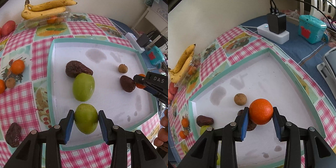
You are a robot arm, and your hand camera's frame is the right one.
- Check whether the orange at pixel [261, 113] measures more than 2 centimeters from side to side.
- Yep.
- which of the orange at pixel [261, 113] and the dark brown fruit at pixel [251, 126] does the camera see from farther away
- The dark brown fruit is further away.
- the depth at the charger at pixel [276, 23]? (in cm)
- Roughly 15.2 centimeters from the viewpoint.
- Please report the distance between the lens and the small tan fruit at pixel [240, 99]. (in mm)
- The camera is 147 millimeters from the small tan fruit at pixel [240, 99].
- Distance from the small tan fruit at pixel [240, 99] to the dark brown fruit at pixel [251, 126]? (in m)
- Looks like 0.056 meters.
